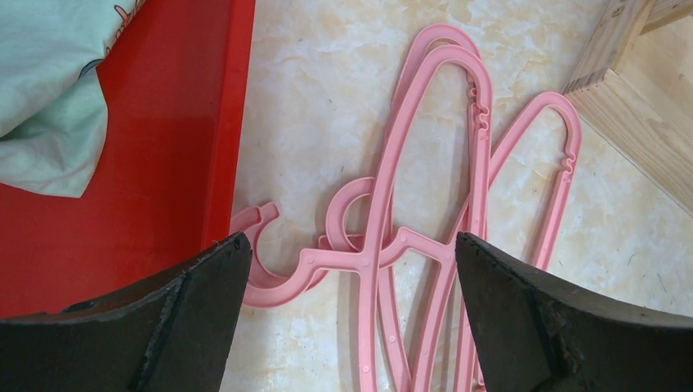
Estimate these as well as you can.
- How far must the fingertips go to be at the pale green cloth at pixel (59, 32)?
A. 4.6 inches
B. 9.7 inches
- B
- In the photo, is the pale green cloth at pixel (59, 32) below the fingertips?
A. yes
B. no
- B
